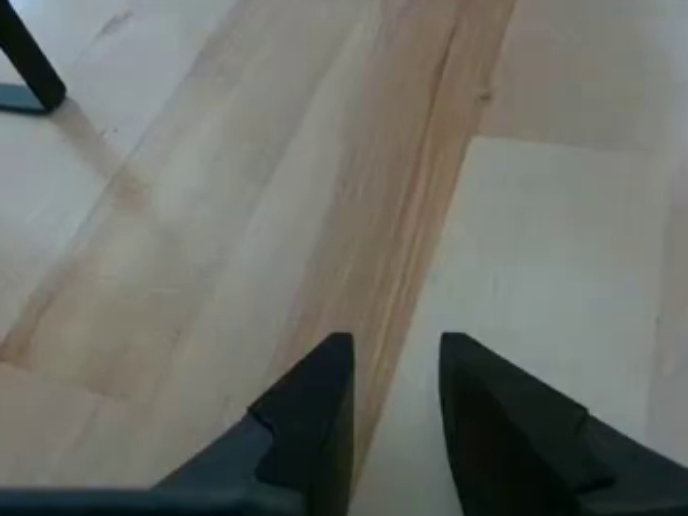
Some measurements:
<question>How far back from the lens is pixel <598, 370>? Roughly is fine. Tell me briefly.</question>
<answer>The depth of pixel <598, 370> is 5 inches.</answer>
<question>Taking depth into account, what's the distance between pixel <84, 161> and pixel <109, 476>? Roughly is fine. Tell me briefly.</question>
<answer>The segment joining pixel <84, 161> and pixel <109, 476> has a length of 4 inches.</answer>
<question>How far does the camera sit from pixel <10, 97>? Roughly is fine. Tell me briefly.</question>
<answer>The camera is separated from pixel <10, 97> by 8 inches.</answer>
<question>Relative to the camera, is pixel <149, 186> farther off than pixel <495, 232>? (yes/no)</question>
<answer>Yes</answer>
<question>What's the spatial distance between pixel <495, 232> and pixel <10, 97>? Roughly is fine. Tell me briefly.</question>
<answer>The distance from pixel <495, 232> to pixel <10, 97> is 6 inches.</answer>
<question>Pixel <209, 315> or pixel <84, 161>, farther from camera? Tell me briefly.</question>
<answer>Comparing pixel <209, 315> with pixel <84, 161>, the object at greater depth is pixel <84, 161>.</answer>
